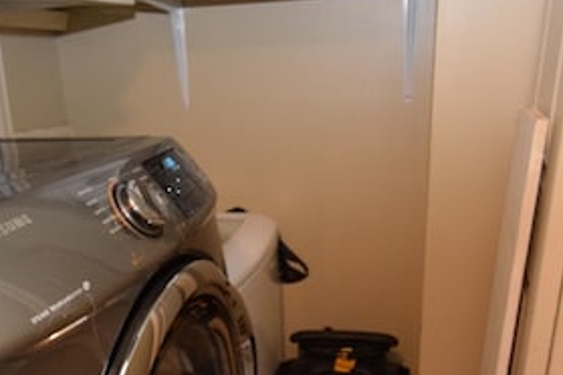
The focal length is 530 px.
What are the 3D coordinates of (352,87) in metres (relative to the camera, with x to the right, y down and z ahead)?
(0.24, -0.33, 1.77)

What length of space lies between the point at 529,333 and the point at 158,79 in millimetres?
1479

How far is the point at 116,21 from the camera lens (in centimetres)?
192

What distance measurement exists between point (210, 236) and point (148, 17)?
1197 millimetres

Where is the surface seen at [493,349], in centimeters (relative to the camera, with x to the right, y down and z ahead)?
(46, 35, 111)

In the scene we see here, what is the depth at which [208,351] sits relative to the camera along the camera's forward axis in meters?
1.03

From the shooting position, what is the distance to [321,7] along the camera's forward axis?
174 cm

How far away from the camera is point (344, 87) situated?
1.78 m

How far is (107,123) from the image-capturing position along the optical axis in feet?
6.56

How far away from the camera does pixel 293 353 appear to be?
203 centimetres

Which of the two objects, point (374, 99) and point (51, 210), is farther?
point (374, 99)

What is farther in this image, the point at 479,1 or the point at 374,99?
the point at 374,99

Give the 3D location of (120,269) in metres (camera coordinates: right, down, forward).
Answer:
(-0.20, 0.10, 0.66)

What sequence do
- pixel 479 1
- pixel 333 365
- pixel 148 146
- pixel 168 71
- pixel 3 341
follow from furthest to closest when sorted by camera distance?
pixel 168 71
pixel 333 365
pixel 479 1
pixel 148 146
pixel 3 341

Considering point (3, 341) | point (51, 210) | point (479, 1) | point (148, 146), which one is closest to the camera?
point (3, 341)

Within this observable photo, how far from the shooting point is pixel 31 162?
0.88 metres

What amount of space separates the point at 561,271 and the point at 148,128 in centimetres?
149

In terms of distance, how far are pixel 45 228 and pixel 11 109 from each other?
128 centimetres

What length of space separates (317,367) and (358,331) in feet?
0.89

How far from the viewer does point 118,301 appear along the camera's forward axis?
65 centimetres

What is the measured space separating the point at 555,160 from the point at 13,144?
1055 mm

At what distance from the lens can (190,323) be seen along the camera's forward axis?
90 cm

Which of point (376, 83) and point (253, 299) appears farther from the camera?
point (376, 83)
